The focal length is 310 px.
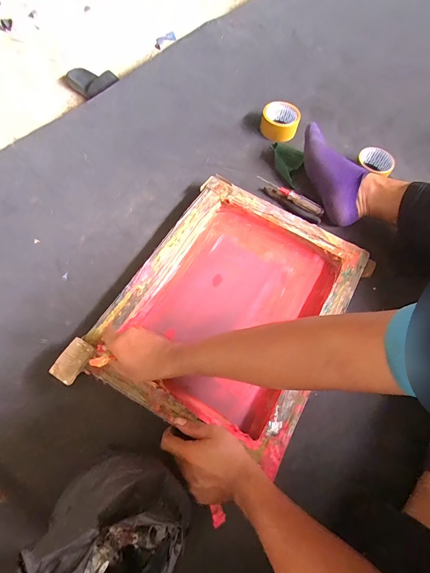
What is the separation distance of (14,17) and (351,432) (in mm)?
1683

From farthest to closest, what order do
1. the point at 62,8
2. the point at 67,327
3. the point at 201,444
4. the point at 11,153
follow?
the point at 62,8, the point at 11,153, the point at 67,327, the point at 201,444

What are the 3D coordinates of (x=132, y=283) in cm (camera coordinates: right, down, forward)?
(-15.4, -0.5, 57.9)

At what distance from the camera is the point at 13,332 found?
22.35 inches

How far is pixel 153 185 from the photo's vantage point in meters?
0.712

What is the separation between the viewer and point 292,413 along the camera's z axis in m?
0.502

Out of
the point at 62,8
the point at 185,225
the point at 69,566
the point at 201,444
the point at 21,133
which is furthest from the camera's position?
the point at 62,8

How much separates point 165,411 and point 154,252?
290mm

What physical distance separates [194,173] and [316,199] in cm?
28.6

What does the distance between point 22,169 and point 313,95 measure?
78.3cm

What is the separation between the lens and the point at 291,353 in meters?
0.377

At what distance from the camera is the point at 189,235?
63.0 cm

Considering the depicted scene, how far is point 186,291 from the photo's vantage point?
0.602m

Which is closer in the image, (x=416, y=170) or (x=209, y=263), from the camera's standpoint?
(x=209, y=263)

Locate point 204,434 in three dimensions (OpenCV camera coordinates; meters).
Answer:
(-0.016, 0.216, 0.455)

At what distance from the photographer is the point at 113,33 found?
112.4 cm

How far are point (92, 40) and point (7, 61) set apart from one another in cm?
29.4

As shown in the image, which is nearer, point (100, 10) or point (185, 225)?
point (185, 225)

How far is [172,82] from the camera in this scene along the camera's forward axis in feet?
2.686

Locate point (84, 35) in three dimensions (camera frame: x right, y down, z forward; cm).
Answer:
(-48.0, -92.8, 115.0)

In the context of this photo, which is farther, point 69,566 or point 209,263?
point 209,263

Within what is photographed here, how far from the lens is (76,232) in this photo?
0.644 metres

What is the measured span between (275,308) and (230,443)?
247 millimetres
